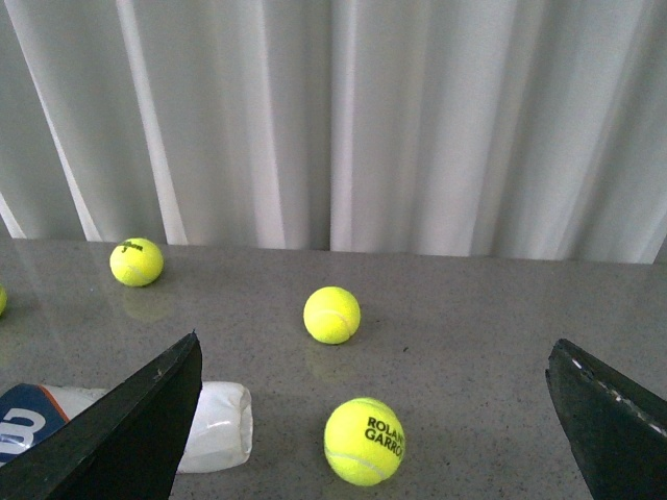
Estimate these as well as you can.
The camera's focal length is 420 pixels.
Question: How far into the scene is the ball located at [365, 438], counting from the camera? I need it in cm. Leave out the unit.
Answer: 32.6

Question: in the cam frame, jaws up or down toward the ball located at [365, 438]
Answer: down

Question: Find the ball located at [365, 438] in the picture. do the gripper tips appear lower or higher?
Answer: higher

